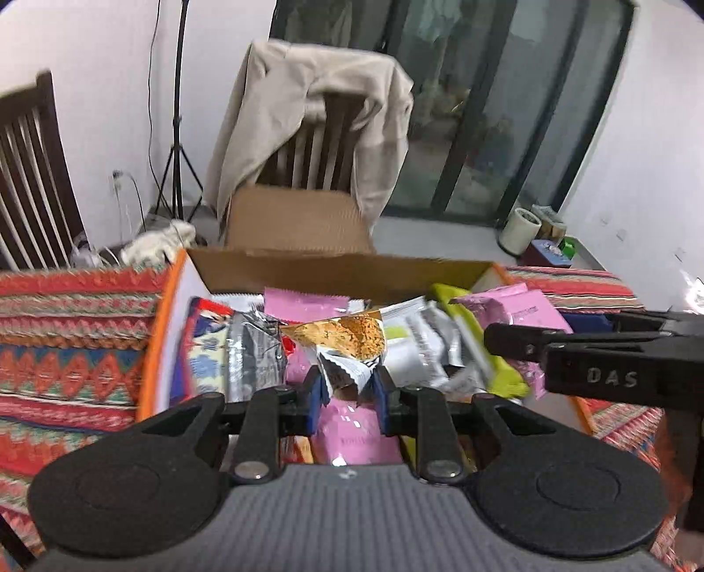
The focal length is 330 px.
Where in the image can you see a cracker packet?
(343, 342)

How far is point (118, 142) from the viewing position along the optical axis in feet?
2.929

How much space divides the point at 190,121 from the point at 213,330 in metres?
1.374

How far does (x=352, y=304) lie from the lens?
31.1 cm

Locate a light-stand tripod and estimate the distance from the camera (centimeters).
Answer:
(175, 155), 122.4 centimeters

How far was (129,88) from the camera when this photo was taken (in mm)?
827

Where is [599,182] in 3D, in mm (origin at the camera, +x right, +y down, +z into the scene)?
(1924, -853, 1896)

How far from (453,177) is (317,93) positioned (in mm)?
1340

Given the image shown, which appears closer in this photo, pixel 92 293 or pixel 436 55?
pixel 92 293

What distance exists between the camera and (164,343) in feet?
0.642

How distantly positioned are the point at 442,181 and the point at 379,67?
49.34 inches

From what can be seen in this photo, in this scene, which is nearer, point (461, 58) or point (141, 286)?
point (141, 286)

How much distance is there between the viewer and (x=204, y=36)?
938 millimetres

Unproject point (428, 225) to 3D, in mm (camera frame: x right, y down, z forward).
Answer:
(498, -432, 2033)

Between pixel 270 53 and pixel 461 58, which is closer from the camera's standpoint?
pixel 270 53

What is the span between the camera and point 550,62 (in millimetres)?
1387

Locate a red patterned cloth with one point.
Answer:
(65, 352)

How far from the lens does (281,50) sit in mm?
684

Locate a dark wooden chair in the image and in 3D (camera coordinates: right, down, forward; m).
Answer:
(316,145), at (-0.102, -0.436, 0.903)

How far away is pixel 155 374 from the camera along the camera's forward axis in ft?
0.569

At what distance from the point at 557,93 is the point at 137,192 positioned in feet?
8.063

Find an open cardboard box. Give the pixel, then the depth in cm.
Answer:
(343,268), 31.3 cm
